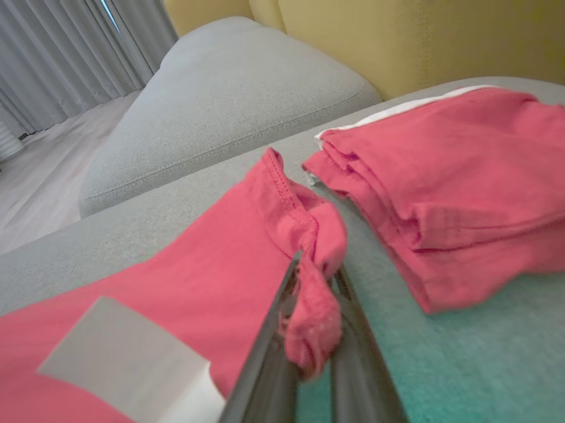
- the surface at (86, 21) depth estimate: 2907 mm
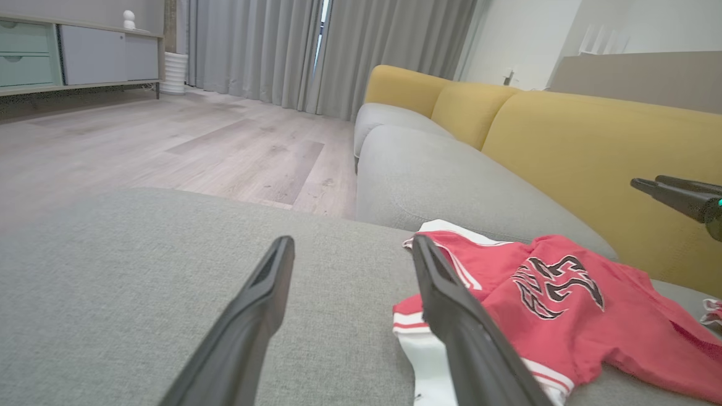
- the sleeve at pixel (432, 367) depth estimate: 194 mm
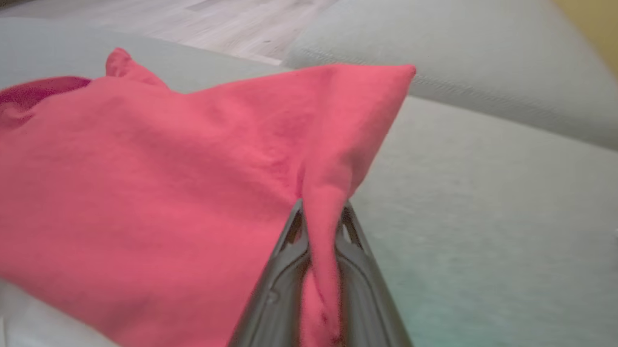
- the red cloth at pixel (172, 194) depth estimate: 120 mm
